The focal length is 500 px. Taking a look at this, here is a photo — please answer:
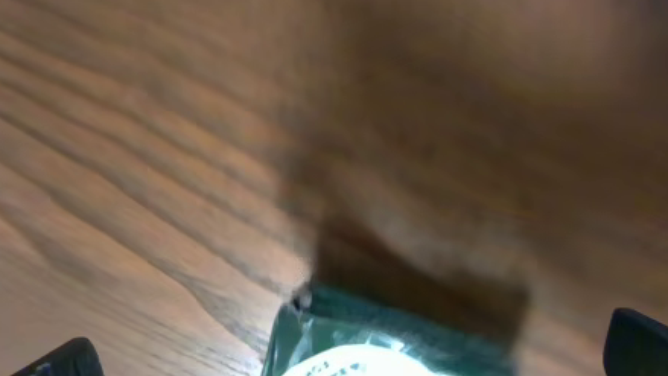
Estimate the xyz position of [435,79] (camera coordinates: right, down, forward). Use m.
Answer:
(0.030, -0.032, 0.146)

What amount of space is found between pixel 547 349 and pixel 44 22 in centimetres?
19.9

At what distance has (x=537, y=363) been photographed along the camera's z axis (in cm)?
13.9

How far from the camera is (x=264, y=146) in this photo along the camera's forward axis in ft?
0.517

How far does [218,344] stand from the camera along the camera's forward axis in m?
0.161

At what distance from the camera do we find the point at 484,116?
0.143 m

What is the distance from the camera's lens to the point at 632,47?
0.134 meters

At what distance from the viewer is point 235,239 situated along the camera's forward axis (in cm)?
16.0

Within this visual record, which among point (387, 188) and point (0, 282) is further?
point (0, 282)

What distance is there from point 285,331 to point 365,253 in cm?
3.4

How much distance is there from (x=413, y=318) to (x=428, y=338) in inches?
0.59

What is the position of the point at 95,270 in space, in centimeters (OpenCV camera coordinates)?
(-8.3, 2.9, 17.2)

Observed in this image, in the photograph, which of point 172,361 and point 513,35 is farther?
point 172,361

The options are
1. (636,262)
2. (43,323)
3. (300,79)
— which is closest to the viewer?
(636,262)

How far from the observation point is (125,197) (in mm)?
169

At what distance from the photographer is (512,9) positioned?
0.463 feet

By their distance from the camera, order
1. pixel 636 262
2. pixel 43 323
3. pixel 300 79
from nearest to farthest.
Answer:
pixel 636 262
pixel 300 79
pixel 43 323

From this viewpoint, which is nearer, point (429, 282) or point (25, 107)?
point (429, 282)

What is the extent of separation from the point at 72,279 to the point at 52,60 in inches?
3.09

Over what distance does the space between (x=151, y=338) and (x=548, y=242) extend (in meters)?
0.130

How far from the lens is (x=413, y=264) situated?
0.482 feet

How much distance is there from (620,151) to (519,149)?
2.6 cm

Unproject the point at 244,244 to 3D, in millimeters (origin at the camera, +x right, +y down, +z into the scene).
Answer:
(-29, 18, 159)
